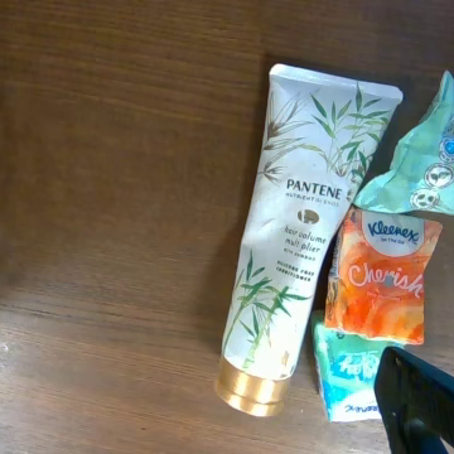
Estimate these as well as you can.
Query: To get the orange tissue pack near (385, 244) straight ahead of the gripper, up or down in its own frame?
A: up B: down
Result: B
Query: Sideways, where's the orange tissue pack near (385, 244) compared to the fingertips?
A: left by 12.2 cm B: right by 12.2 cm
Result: B
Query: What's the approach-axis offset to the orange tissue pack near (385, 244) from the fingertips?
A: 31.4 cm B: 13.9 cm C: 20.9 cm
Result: B
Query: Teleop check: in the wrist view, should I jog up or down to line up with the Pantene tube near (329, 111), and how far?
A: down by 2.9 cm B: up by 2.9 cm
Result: B
